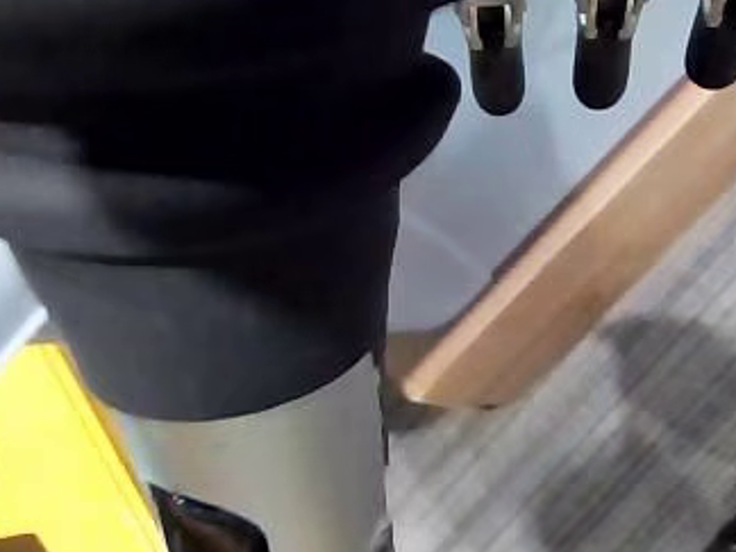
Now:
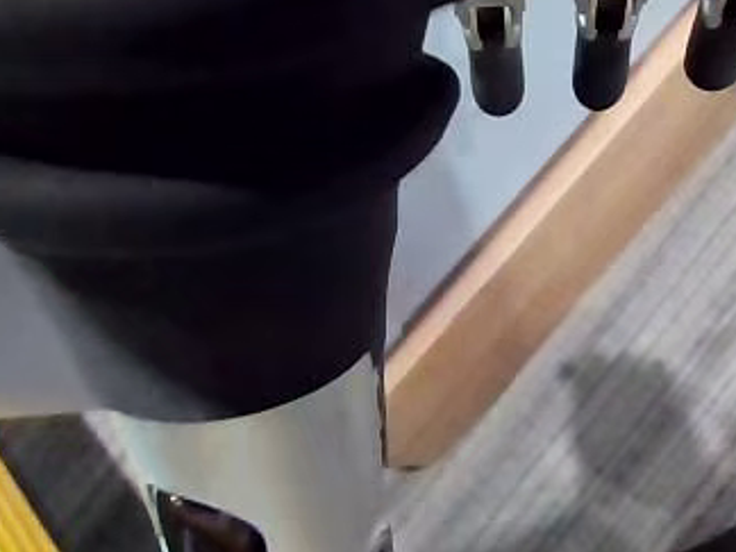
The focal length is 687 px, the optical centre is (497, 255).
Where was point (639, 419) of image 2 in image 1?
[717, 376]
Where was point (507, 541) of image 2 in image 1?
[579, 483]
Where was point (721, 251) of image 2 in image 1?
out of view
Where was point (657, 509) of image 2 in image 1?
[731, 465]
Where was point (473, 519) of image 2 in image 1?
[547, 459]
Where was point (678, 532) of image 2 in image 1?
out of view
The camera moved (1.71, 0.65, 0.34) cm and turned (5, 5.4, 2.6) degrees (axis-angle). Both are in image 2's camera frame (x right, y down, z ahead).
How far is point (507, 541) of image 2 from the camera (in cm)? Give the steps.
In image 1: (579, 483)
Lens distortion: small
Corrected for the turn = (579, 483) rotated by (-5, -5.4, -2.6) degrees = (527, 547)
Parallax in x = 527 - 507 = 20 px
Pixels from centre = 527 - 497 = 30 px
Depth = (focal length · move right - pixels from centre · move ahead) / parallax = (687 · 1.71 - 30 · 0.34) / 20 = (1174.77 - 10.2) / 20 = 1164.57 / 20 = 58.2 cm
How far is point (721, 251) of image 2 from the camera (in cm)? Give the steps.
In image 1: out of view, so can't triangulate
Depth ≈ 59.2 cm
